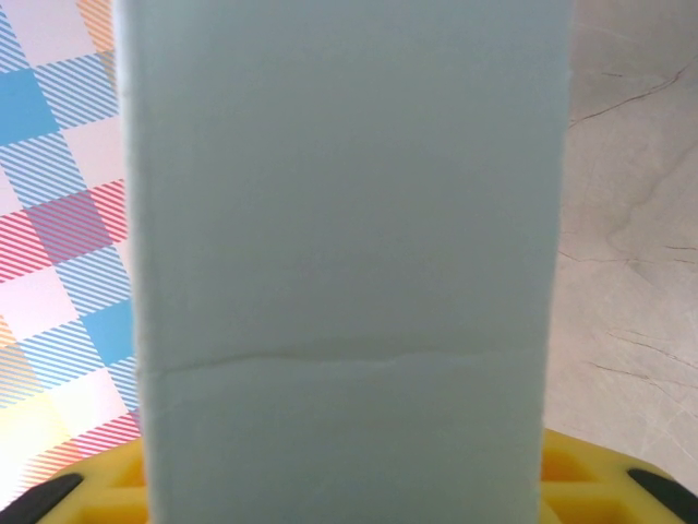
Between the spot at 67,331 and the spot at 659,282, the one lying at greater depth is the spot at 67,331.
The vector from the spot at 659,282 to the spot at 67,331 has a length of 72.2 centimetres.
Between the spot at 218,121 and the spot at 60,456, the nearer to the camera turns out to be the spot at 218,121.
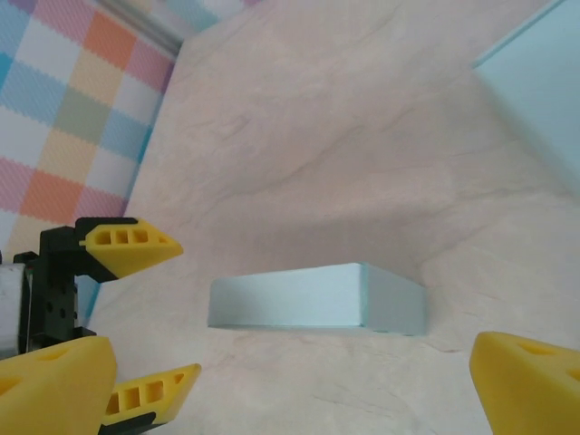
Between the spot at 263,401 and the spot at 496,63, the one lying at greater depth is the spot at 263,401.
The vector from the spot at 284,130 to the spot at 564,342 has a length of 36.2 centimetres.
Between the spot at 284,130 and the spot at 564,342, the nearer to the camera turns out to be the spot at 564,342.
